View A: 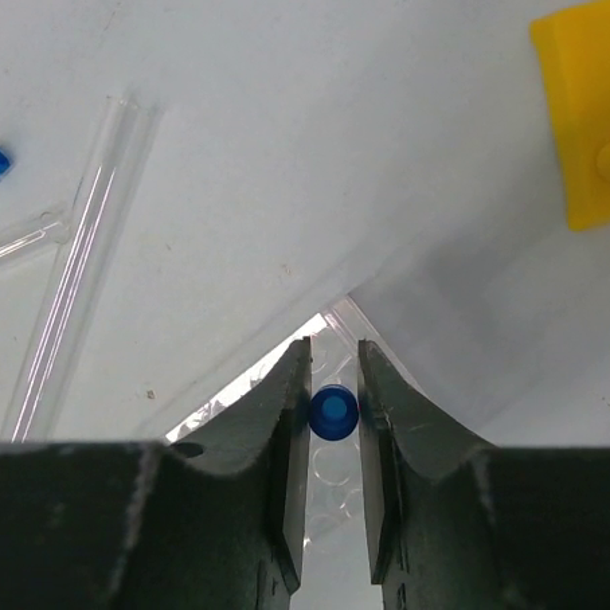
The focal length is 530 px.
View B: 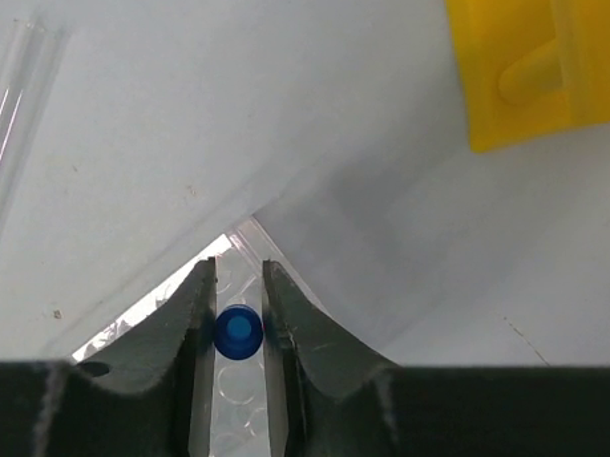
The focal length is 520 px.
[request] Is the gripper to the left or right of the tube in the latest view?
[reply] Right
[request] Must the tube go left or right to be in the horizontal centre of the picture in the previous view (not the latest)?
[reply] Right
